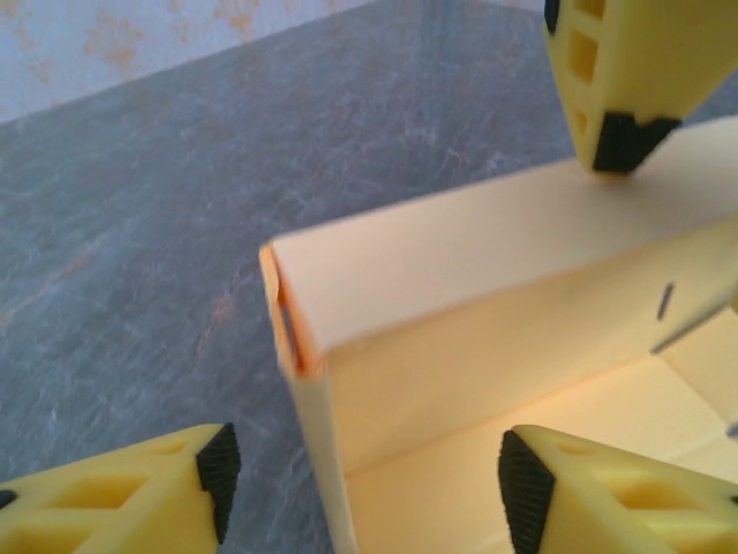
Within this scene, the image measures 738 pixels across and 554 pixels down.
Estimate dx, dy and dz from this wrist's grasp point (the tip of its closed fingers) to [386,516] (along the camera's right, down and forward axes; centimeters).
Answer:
(0.7, 4.6, 5.8)

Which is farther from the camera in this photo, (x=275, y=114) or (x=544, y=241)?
(x=275, y=114)

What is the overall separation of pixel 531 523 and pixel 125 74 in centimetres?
53.1

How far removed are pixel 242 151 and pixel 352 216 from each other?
0.121m

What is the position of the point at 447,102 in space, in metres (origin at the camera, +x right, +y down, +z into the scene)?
(0.072, -0.150, 0.386)

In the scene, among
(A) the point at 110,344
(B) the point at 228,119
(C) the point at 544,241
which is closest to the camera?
(C) the point at 544,241

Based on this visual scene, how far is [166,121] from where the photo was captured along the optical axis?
386mm

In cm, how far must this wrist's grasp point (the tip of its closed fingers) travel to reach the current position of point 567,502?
4.1

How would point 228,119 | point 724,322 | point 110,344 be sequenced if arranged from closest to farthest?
point 724,322 < point 110,344 < point 228,119

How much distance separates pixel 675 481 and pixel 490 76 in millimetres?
424

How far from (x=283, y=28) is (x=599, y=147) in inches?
22.00

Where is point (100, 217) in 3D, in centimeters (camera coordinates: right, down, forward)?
(-16.8, -3.9, 28.8)

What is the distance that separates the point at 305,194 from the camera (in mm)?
295

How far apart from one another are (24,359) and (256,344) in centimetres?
10.8

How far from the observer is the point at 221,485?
0.086 metres

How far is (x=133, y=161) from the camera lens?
0.339 metres

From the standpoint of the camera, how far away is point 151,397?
0.624ft

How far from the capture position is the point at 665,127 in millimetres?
104

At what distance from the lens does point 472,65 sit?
44.6 cm

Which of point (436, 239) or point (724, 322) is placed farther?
point (724, 322)

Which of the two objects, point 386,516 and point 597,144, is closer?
point 597,144

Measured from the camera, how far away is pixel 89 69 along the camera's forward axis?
43.5 cm

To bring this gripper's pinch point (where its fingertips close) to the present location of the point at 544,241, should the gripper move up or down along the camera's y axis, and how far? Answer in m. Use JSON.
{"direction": "up", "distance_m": 0.043}

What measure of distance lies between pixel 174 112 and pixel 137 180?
112 millimetres

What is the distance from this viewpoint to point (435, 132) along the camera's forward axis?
1.144ft

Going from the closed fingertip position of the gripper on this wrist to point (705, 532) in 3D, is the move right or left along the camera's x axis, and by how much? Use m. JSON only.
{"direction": "right", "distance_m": 0.042}

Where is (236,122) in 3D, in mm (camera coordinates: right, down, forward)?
(-106, -129, 377)
